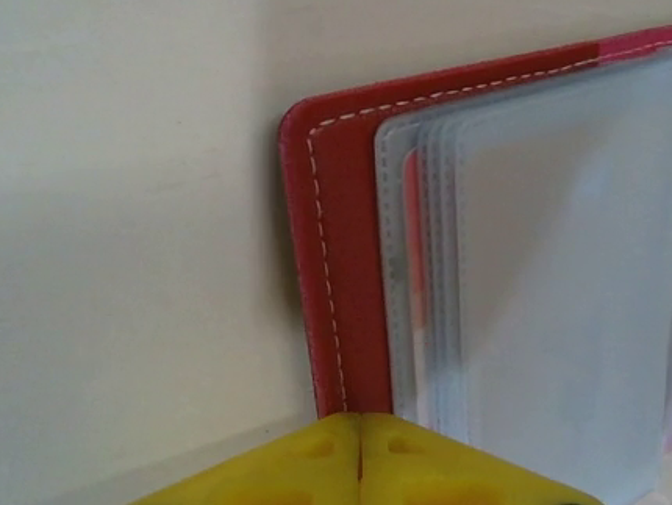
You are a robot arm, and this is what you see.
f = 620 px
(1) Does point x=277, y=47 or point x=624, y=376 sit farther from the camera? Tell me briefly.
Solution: Comparing point x=624, y=376 and point x=277, y=47, the more distant object is point x=624, y=376.
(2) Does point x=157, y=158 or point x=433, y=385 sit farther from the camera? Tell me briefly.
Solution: Comparing point x=433, y=385 and point x=157, y=158, the more distant object is point x=433, y=385.
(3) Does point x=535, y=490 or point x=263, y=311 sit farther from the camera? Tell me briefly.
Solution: Comparing point x=263, y=311 and point x=535, y=490, the more distant object is point x=263, y=311.
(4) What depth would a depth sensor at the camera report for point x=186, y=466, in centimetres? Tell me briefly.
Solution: Point x=186, y=466 sits 9.1 cm from the camera.
